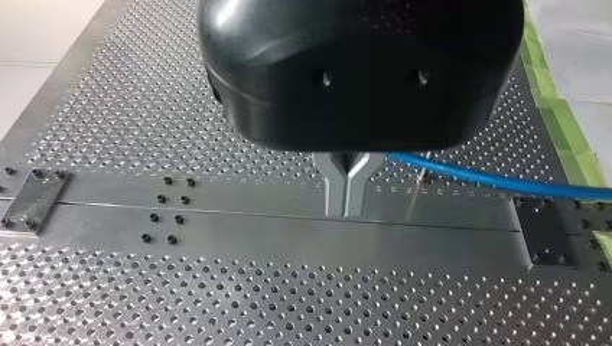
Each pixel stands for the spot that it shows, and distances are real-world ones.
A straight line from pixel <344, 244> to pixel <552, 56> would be 55.8 cm long.
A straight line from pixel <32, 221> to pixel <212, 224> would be 21.2 cm long.
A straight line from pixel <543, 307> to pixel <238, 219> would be 35.6 cm long.
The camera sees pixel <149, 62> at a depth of 74.8 cm.
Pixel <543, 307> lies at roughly 47.1 cm from the camera.
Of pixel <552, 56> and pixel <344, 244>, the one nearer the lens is pixel <344, 244>.
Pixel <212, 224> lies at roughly 53.6 cm from the camera.
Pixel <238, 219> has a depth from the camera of 54.0 cm.
